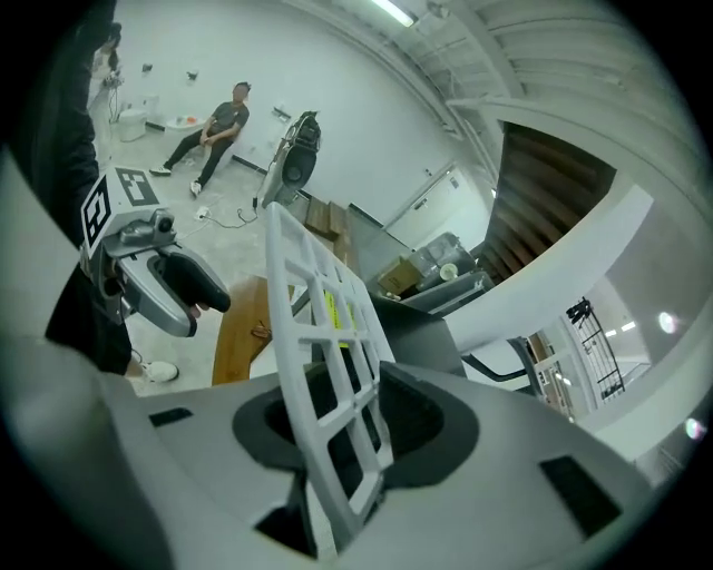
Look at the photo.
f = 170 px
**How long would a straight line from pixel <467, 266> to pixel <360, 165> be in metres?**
2.43 metres.

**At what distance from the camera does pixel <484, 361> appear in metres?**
1.00 metres.

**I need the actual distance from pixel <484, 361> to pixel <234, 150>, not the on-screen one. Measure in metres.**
4.32 metres.

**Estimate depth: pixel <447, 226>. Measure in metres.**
3.68 metres.

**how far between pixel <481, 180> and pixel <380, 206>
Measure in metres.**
2.32 metres.

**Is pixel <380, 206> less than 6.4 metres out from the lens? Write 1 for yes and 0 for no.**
1

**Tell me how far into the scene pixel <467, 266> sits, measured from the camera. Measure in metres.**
1.99 metres.

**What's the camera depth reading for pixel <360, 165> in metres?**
2.64 metres.

